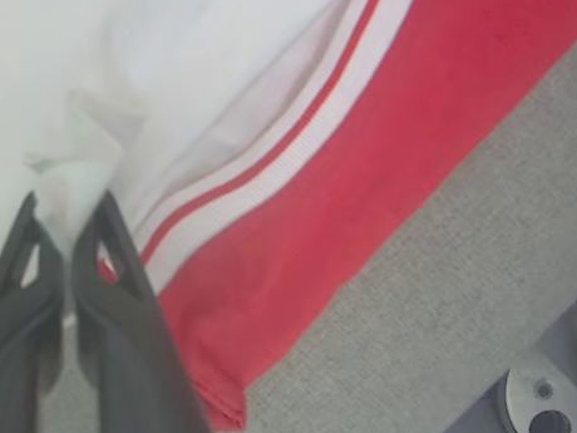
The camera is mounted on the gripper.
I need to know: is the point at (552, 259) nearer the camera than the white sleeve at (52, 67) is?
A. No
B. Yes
A
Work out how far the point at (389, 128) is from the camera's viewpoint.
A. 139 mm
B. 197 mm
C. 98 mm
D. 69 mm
B
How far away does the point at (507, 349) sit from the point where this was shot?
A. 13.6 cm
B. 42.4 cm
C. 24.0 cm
C
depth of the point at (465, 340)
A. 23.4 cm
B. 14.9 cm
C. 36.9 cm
A
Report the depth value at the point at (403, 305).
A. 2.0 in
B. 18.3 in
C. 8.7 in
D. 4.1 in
C
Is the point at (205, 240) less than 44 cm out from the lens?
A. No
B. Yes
B
